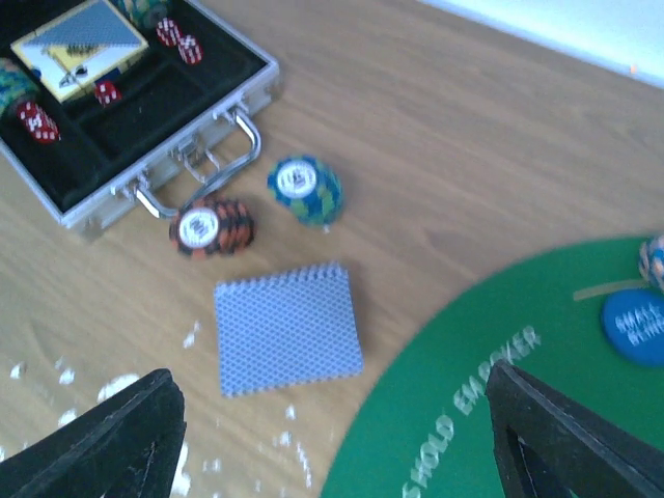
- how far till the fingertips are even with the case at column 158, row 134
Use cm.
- Approx. 23.4 centimetres.
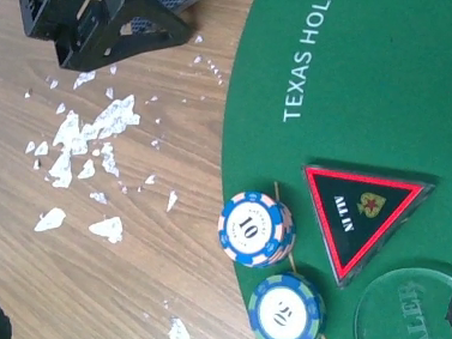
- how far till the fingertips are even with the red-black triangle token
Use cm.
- Approx. 12.6 centimetres.
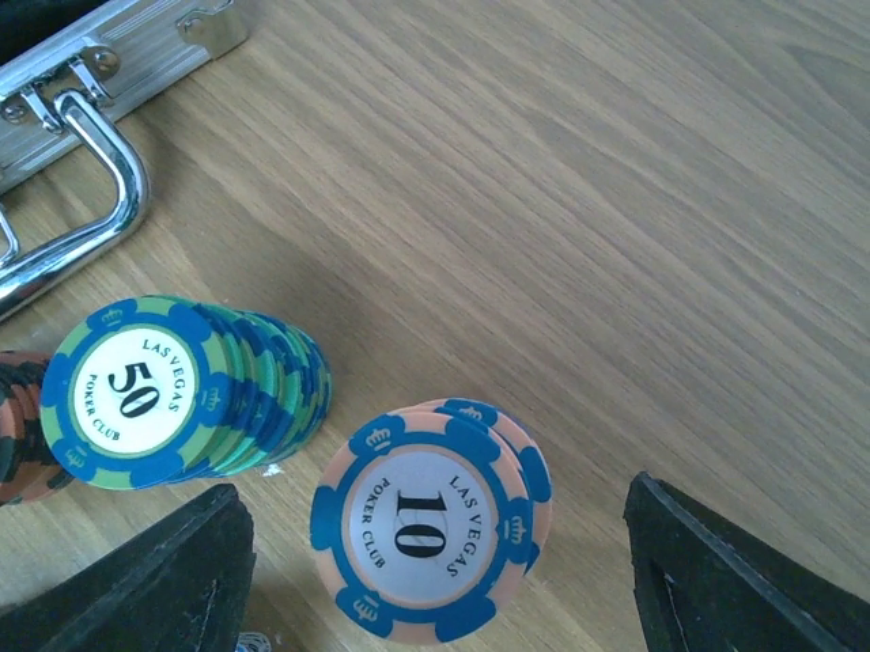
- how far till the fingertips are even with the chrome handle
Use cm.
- Approx. 7.3 centimetres.
